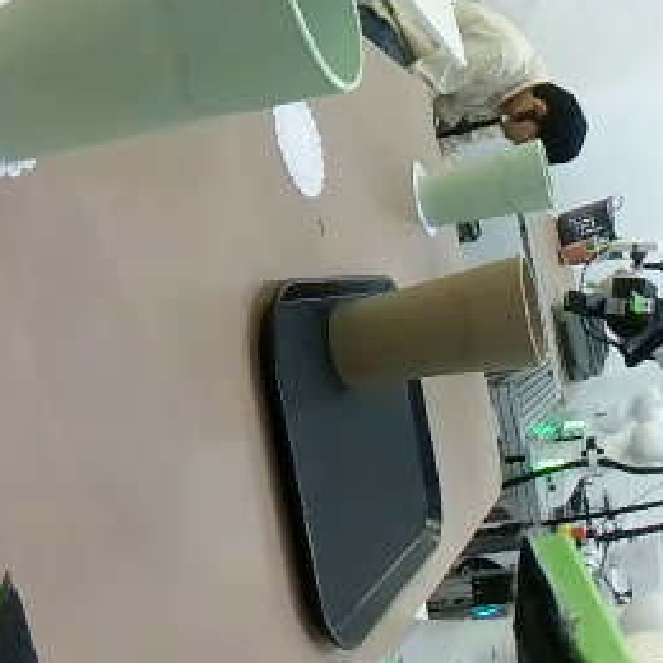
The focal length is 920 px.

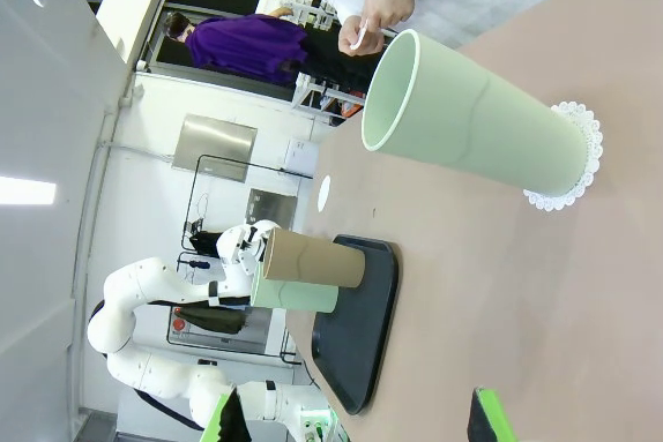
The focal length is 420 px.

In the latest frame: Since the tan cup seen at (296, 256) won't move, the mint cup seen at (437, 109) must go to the left in the image to meet it.
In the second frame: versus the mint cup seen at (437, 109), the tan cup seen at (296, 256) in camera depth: farther
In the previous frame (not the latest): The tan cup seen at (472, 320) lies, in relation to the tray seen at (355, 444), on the right side of it in the image.
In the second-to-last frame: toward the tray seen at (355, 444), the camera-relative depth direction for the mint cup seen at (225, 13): farther
